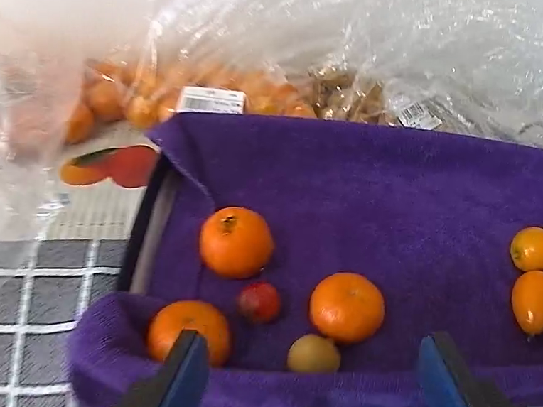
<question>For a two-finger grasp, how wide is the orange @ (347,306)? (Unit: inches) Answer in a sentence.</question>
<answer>From the image, the width of the orange @ (347,306) is estimated at 1.6 in.</answer>
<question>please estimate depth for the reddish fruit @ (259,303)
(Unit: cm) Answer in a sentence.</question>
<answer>The reddish fruit @ (259,303) lies at roughly 22.7 cm from the camera.</answer>
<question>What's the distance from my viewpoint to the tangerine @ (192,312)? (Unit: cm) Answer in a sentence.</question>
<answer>In this image, the depth of the tangerine @ (192,312) is roughly 20.5 cm.</answer>
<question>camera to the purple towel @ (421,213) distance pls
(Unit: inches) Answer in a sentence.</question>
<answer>The z-distance from the camera to the purple towel @ (421,213) is 12.4 in.</answer>
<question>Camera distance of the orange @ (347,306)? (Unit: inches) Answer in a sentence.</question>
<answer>The orange @ (347,306) is at a depth of 8.8 in.</answer>
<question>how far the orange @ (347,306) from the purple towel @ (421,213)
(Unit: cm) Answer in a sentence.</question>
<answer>The 3D distance between the orange @ (347,306) and the purple towel @ (421,213) comes to 12.2 cm.</answer>
